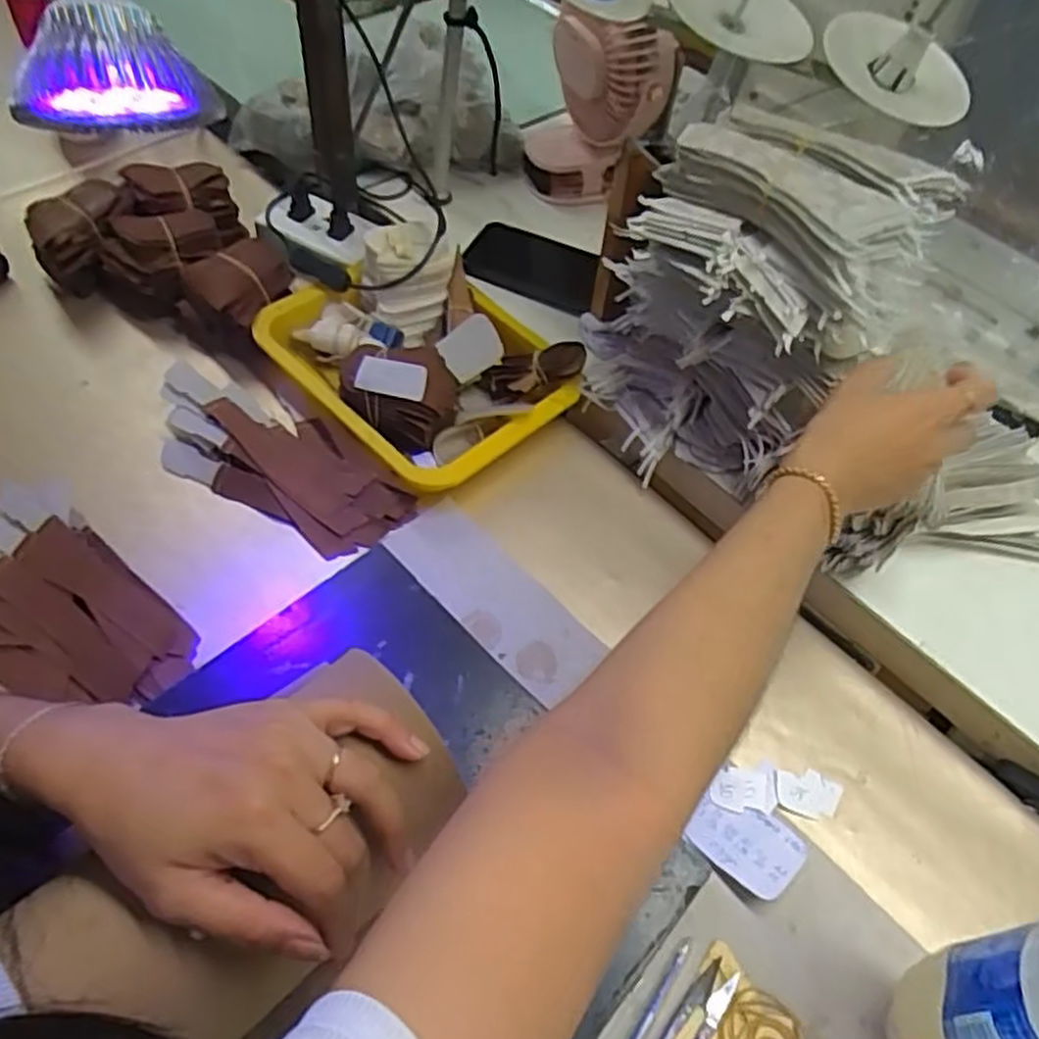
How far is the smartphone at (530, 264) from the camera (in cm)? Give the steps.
Edges: (464, 249), (593, 293)
Physical span across the line of sight ≈ 13.4 cm
Span in the image = √((593 − 464)² + (293 − 249)²) = 136 px
Focal length ≈ 760 px
Depth = focal length × physical span ÷ span in the image = 760 × 13.4 ÷ 136 = 74.9 cm
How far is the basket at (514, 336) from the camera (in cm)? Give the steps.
Edges: (300, 288), (493, 464)
Physical span across the line of sight ≈ 22.9 cm
Span in the image = √((493 − 300)² + (464 − 288)²) = 261 px
Depth = focal length × physical span ÷ span in the image = 760 × 22.9 ÷ 261 = 66.7 cm
